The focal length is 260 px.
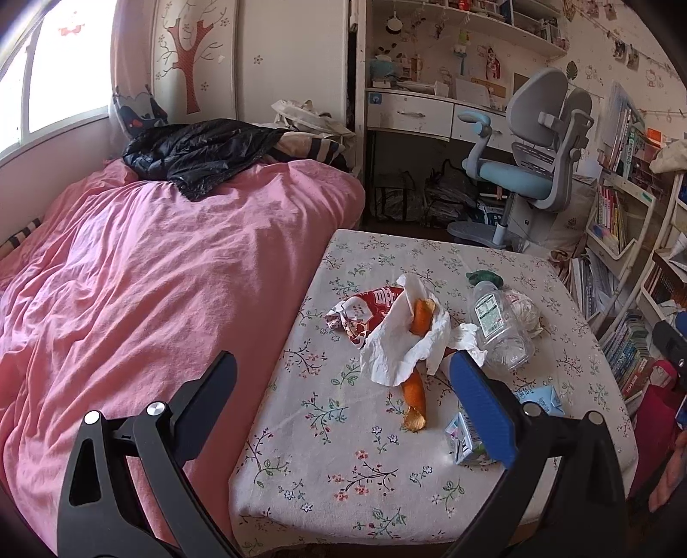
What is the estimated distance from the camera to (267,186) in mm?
607

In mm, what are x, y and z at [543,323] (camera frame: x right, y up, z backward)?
(322, -71, -330)

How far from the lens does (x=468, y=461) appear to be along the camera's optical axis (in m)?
0.176

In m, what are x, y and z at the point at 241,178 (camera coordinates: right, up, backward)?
(-0.254, 0.255, -0.599)

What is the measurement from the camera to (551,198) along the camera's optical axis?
2.052ft

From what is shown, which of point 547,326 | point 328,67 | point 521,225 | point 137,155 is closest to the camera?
point 547,326

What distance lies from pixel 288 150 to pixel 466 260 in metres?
0.597

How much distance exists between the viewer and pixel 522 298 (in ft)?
1.095

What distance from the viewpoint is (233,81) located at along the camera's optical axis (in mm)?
971

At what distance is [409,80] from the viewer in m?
1.190

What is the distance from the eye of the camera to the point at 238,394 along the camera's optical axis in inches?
8.91

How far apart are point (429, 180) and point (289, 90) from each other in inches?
40.03

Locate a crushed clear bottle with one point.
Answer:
(500, 331)

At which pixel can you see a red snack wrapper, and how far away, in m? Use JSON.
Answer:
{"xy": [365, 306], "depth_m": 0.316}

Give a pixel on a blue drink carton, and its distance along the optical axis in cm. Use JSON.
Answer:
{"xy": [466, 442], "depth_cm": 18.3}

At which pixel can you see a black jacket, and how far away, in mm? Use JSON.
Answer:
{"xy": [198, 150], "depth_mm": 687}

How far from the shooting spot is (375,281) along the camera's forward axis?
0.406 m

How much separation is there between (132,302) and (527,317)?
51.7 centimetres

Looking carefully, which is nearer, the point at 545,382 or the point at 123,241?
the point at 545,382

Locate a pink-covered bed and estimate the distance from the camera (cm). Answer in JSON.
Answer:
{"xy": [150, 278], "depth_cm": 28.3}

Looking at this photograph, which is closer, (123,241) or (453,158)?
(123,241)

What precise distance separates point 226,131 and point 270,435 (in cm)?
93.2

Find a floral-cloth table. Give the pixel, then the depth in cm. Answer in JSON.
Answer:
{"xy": [344, 464], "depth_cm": 19.0}
